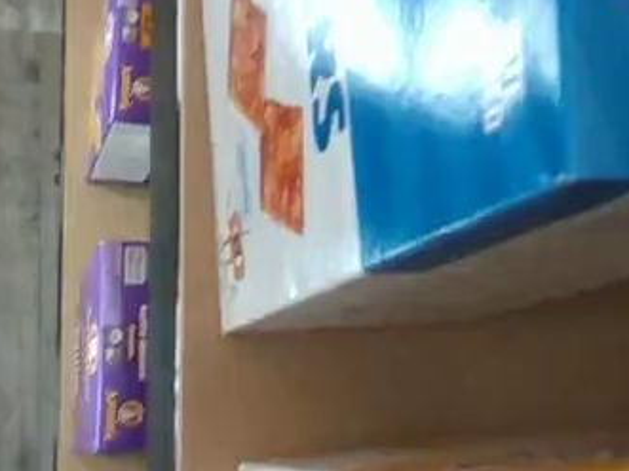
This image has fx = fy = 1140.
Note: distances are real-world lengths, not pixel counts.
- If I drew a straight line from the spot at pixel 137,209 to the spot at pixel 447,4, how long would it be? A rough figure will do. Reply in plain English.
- roughly 33 in
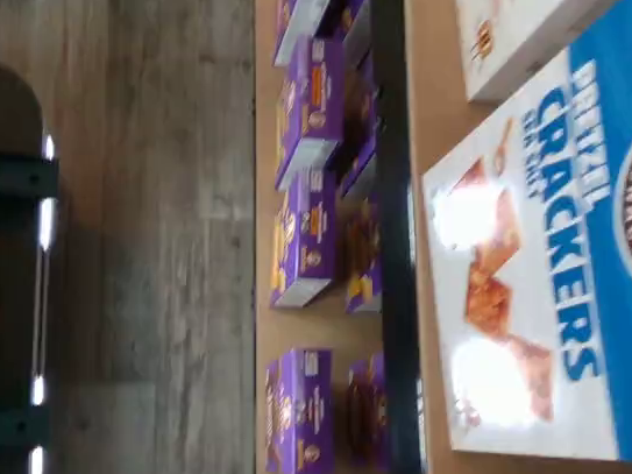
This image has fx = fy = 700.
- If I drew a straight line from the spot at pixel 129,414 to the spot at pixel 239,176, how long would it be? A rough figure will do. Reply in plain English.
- roughly 16 in
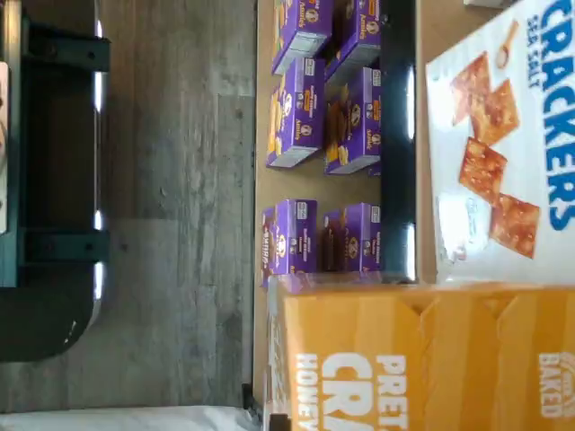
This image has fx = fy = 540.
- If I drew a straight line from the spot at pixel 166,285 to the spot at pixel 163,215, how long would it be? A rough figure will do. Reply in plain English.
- roughly 5 in
